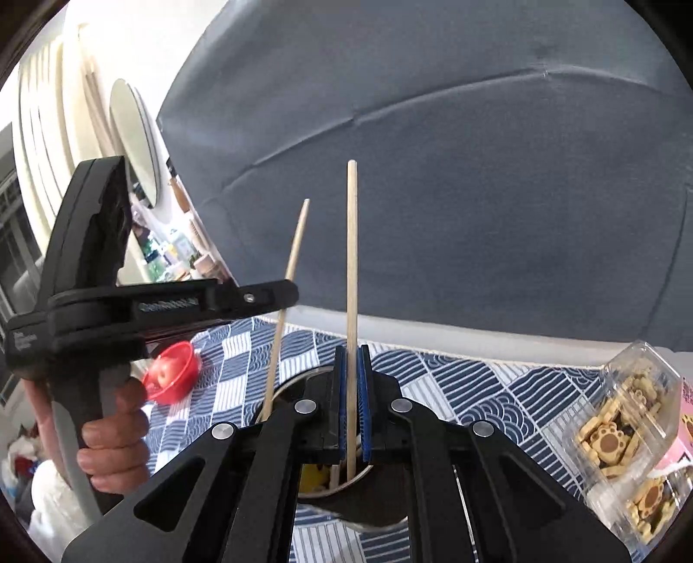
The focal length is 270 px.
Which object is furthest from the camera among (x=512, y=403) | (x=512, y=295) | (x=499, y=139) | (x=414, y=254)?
(x=414, y=254)

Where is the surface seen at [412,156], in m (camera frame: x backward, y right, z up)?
(-0.247, 0.069, 0.136)

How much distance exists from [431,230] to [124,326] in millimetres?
295

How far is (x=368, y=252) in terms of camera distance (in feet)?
1.229

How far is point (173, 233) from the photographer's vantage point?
0.755 meters

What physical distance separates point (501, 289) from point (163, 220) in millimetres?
1117

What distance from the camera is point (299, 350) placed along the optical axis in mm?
474

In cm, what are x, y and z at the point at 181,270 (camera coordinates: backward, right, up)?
(-85.7, -61.1, 6.5)

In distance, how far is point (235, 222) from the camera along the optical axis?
54.0 cm

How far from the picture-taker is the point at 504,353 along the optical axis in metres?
0.308

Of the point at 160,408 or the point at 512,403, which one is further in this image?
the point at 160,408

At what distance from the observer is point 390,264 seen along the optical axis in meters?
0.364

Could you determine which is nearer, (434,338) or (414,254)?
(414,254)

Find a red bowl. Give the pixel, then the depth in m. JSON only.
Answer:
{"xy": [173, 373], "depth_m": 0.445}

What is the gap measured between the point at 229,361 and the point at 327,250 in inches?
12.73

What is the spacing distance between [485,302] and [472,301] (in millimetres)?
18

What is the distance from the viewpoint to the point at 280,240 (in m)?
0.479

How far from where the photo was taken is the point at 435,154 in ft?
0.757
